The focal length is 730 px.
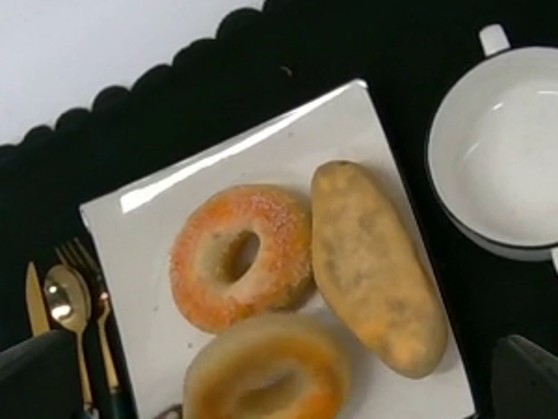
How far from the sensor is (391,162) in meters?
0.426

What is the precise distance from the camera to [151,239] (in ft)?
1.603

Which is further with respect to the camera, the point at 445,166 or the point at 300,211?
the point at 300,211

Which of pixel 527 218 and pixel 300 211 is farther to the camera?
pixel 300 211

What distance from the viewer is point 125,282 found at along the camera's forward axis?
19.24 inches

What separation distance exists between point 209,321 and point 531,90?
0.225m

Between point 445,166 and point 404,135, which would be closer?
point 445,166

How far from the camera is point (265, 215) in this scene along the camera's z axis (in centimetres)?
42.8

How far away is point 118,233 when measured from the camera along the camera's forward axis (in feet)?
1.625

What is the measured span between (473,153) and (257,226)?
0.129 meters

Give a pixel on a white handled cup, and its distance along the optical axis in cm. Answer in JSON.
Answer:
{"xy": [531, 149], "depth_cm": 39.9}

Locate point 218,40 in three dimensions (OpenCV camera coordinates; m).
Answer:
(-0.041, -0.116, 0.512)

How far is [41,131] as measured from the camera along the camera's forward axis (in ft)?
1.842

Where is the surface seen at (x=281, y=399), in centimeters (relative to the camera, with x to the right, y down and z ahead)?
(0.2, 10.4, 39.3)

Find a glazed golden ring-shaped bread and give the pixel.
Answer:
[265, 384]

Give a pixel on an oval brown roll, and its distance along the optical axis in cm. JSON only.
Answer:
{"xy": [376, 269], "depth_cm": 38.6}

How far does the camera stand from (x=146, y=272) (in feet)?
1.594

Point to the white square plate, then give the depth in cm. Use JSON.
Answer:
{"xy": [140, 215], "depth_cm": 49.3}

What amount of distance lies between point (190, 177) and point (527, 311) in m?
0.229

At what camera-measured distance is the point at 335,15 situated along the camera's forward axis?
477mm

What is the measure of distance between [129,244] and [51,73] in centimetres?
17.1
